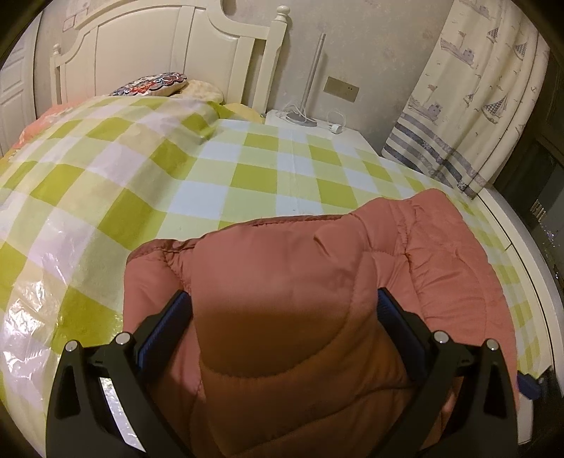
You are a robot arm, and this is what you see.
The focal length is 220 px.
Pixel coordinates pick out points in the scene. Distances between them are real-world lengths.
distance from the point at column 383, row 307 to the point at column 323, row 97 is roughly 114 cm
Looking through the camera, the point at column 383, row 307 is about 10 cm away.
The point at column 323, row 97 lies at roughly 94 cm from the camera.
Looking through the camera, the point at column 159, row 202 is about 21 cm away.
The 3D distance between the point at column 372, row 230 and the point at column 353, row 58 comes to 111 cm.
The front-to-back separation from the point at column 225, row 383 back to the point at column 372, row 230 is 9 cm.
The estimated distance from the point at column 397, row 107 to the point at column 225, row 383 is 137 cm.
